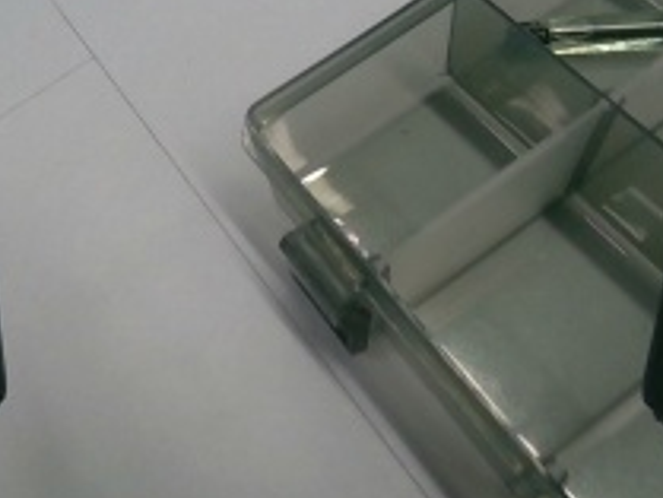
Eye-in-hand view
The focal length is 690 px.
Can the camera see the box right now? Write 1 for yes and 0 for no.
1

Tell me the distance between the camera and point (512, 55). In m, please. Number only.
0.171

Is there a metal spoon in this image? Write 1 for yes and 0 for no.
0

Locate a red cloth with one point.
Red cloth not visible

Point (477, 315) — depth? In m, please. Number only.
0.177

